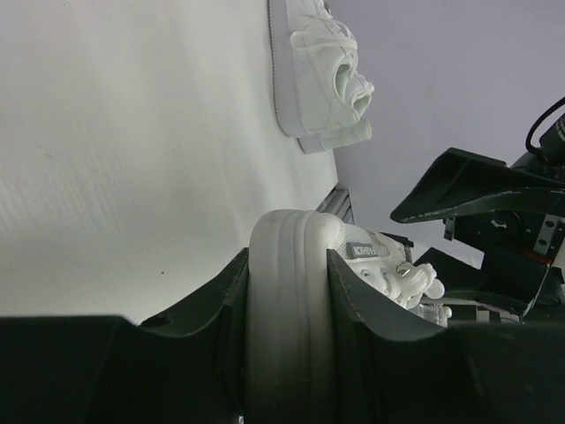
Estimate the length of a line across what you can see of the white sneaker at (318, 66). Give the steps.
True size ≈ 12.6 cm
Edge pixels: (272, 69), (357, 64)
Apparent size = √((357 - 272)² + (69 - 64)²) = 85 px
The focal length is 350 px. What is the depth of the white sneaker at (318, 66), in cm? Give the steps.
Distance from the camera = focal length · true size / apparent size = 350 · 12.6 / 85 = 51.9 cm
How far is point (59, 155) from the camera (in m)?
0.205
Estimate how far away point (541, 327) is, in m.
0.033
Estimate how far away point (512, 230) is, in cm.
30.1
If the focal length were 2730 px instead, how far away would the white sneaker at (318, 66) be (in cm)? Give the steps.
Distance from the camera = focal length · true size / apparent size = 2730 · 12.6 / 85 = 404.7 cm
